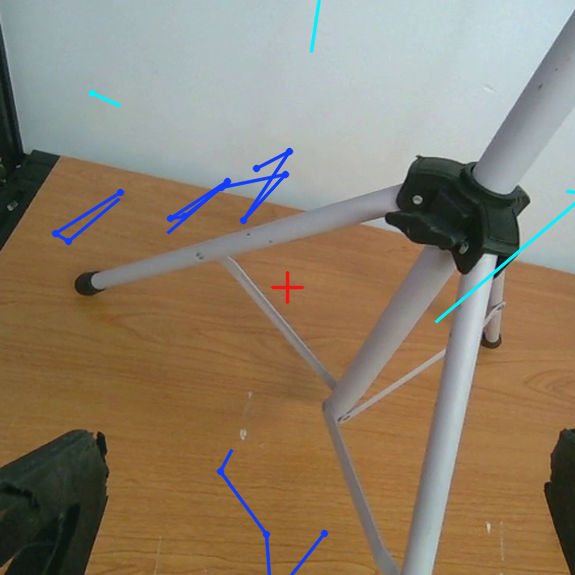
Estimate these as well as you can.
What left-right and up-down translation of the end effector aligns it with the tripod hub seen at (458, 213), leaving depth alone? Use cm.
Translate 5.5 cm to the right and 1.8 cm up.

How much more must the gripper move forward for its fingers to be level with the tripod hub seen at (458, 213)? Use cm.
11.8 cm in the pointing direction.

